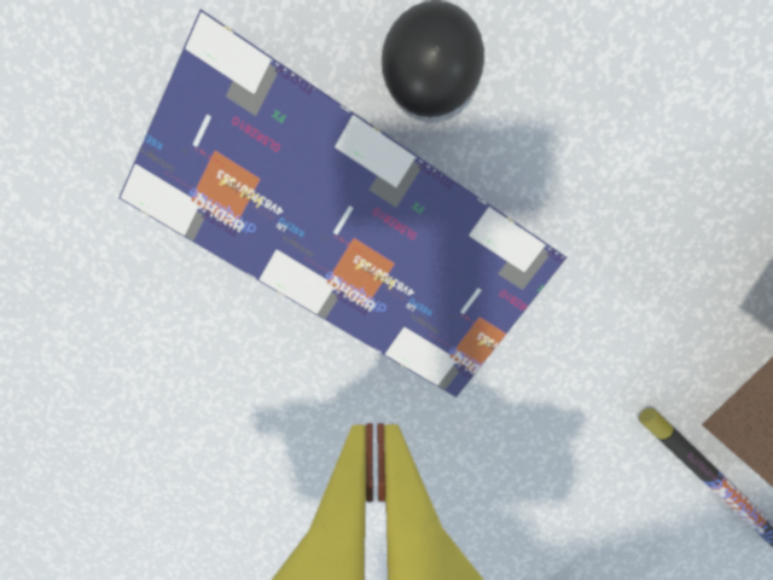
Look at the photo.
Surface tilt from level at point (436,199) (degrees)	0
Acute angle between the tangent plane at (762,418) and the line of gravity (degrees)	0
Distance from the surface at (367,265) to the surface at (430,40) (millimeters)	72
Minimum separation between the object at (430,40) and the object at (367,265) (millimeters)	11
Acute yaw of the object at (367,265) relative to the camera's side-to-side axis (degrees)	33
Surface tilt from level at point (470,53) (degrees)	40
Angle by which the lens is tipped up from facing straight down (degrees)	17
